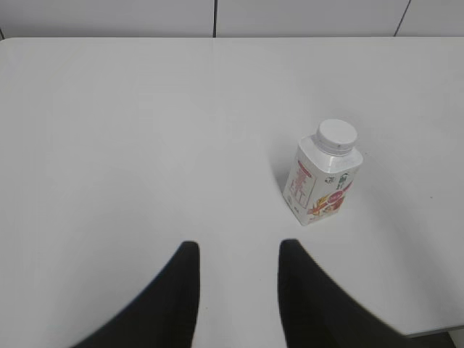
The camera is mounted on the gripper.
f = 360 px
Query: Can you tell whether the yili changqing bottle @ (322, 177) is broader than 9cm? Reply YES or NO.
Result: NO
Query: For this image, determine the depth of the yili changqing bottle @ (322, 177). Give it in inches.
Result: 14in, roughly.
